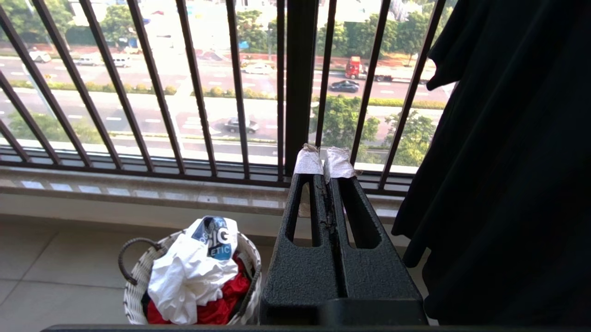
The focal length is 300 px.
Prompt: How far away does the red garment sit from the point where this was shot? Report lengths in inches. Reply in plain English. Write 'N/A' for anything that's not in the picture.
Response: 29.7 inches or so.

